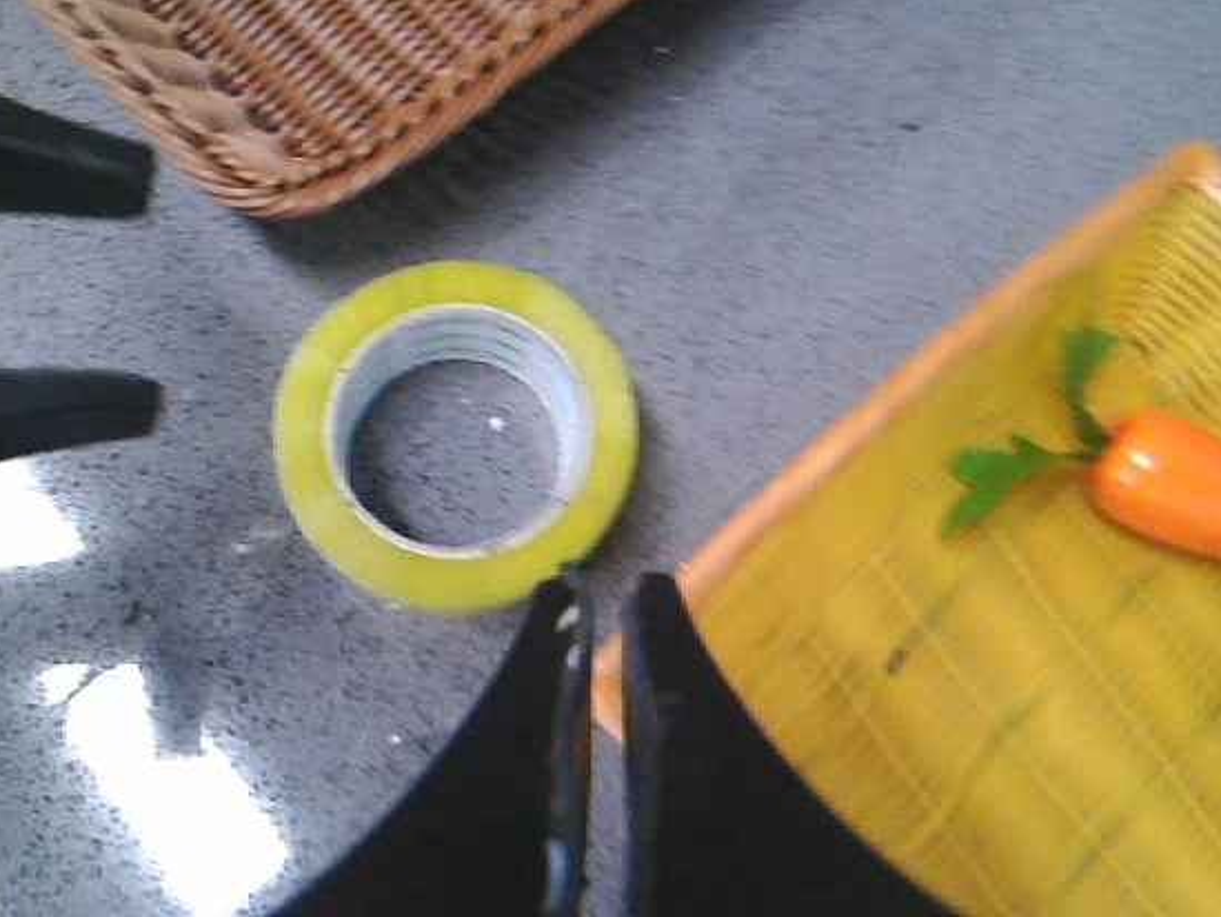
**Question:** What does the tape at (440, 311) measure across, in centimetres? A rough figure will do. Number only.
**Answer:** 11

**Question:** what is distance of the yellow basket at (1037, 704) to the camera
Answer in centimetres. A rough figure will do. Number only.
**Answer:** 37

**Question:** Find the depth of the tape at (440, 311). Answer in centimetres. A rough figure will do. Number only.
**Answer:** 35

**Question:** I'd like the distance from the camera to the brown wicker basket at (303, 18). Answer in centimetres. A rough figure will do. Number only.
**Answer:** 41

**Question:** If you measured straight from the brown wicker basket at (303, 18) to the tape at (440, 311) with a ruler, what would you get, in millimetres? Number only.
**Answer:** 139

